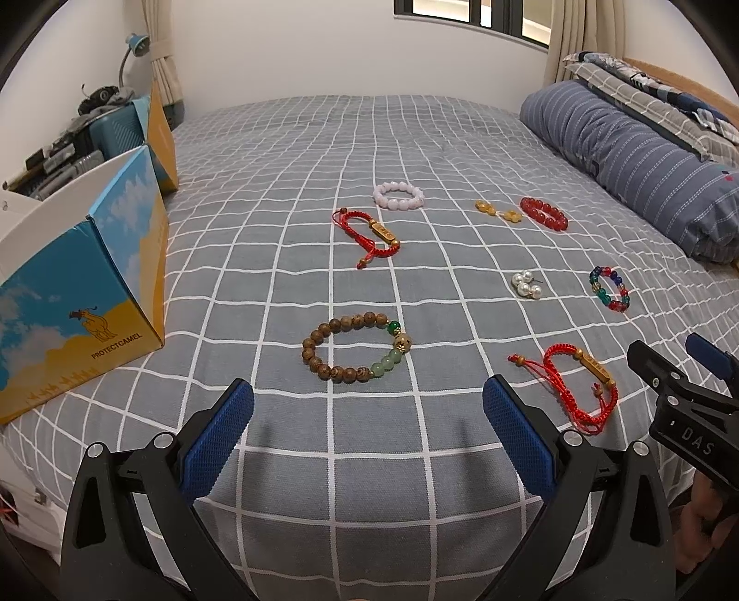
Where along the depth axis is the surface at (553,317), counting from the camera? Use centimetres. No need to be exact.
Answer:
20 centimetres.
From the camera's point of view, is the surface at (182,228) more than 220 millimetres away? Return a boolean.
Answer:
True
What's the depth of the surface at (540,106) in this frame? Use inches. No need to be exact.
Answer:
27 inches.
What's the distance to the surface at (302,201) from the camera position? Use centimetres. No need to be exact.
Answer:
33 centimetres.
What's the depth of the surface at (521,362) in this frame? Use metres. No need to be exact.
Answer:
0.17 metres.
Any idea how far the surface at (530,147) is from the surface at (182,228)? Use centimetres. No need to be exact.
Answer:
94 centimetres.
